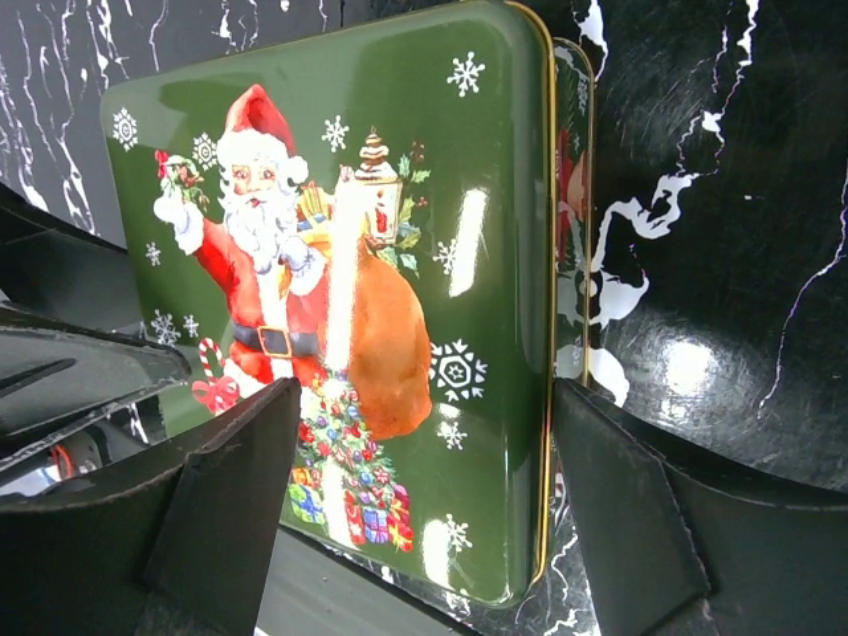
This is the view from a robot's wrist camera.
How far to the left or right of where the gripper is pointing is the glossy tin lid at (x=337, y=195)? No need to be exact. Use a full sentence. The TCP must translate sideways to align with the glossy tin lid at (x=337, y=195), by 2 centimeters to the left.
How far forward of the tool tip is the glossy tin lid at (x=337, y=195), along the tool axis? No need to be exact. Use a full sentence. The along-axis distance from the fingertips to the glossy tin lid at (x=337, y=195) works out to 4 centimeters.
